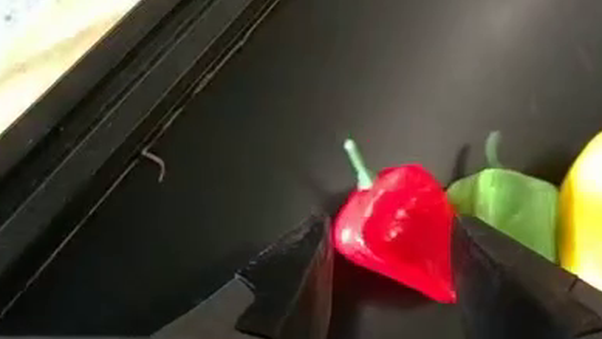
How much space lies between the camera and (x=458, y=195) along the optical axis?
0.130 metres

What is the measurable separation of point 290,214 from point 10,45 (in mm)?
74

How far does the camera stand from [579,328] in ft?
0.192

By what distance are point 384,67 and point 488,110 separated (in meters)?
0.036

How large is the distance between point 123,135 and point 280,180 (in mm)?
41

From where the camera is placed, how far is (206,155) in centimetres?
13.2

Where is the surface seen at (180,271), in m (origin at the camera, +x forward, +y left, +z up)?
(0.125, 0.029, -0.024)

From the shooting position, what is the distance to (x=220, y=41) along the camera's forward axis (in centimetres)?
12.5

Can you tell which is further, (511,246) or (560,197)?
(560,197)

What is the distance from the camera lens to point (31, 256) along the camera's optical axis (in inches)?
4.27

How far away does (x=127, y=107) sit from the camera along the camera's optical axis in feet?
0.372

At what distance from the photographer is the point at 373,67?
0.486ft

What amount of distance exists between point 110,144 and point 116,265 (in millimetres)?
30

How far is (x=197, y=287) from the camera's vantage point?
4.92 inches

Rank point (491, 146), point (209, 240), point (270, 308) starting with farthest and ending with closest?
1. point (491, 146)
2. point (209, 240)
3. point (270, 308)

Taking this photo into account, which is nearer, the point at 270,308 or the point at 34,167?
the point at 270,308

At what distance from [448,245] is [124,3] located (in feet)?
0.306

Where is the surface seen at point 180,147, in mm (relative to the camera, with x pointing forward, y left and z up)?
(131, 30, 6)

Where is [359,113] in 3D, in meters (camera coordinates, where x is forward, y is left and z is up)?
(0.144, -0.017, 0.016)

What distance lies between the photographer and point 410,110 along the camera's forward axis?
147 millimetres

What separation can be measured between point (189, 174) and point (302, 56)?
0.151ft

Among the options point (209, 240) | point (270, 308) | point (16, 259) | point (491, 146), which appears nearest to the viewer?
point (270, 308)

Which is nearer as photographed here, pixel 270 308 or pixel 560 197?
pixel 270 308
